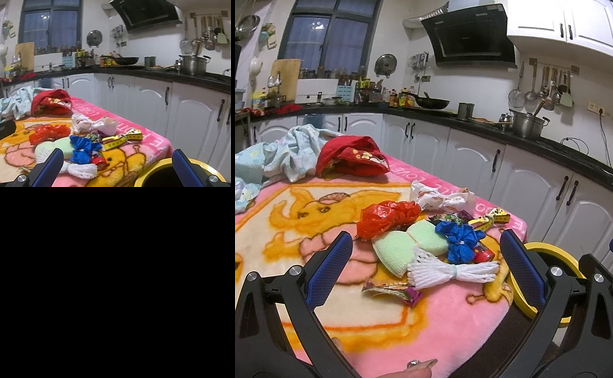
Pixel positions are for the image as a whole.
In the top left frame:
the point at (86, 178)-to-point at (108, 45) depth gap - 87.0 in
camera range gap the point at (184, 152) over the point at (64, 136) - 16.1 in
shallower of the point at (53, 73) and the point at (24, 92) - The point at (24, 92)
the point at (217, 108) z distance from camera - 22.3 in
